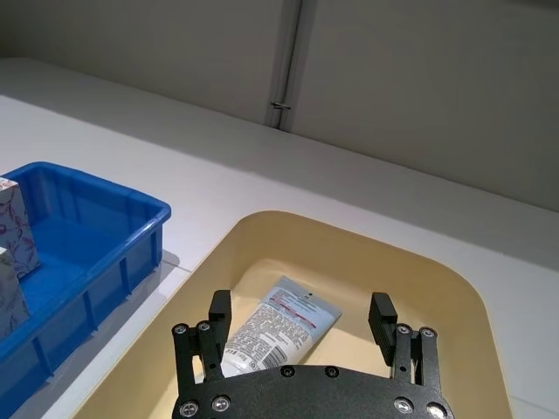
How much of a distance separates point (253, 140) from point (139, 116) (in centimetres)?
24.3

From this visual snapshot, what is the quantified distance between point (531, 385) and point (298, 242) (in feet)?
0.939

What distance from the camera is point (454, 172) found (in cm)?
71.4

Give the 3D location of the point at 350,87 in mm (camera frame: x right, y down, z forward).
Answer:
(140, -249, 684)

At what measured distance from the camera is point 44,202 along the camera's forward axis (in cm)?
40.2

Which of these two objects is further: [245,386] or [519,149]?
[519,149]

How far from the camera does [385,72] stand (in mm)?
649

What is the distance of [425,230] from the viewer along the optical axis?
0.548m

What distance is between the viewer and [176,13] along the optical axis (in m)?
0.712

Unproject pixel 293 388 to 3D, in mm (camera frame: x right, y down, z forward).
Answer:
(4, 52, 100)

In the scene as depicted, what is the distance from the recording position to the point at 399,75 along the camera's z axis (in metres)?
0.644

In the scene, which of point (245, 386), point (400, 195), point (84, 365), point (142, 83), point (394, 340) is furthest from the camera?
point (142, 83)

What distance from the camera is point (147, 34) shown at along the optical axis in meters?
0.757

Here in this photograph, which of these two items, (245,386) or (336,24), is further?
(336,24)

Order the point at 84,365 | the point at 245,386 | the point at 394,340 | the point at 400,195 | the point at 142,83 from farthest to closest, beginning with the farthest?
the point at 142,83 → the point at 400,195 → the point at 84,365 → the point at 394,340 → the point at 245,386

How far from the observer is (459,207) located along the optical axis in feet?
2.032

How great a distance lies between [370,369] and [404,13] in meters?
0.570

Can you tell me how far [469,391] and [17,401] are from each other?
0.342 metres

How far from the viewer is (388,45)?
62.2cm

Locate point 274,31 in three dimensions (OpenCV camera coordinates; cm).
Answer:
(-1.2, -35.5, 67.2)

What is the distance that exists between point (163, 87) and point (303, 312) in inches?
27.22

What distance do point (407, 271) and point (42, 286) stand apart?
37.2 centimetres
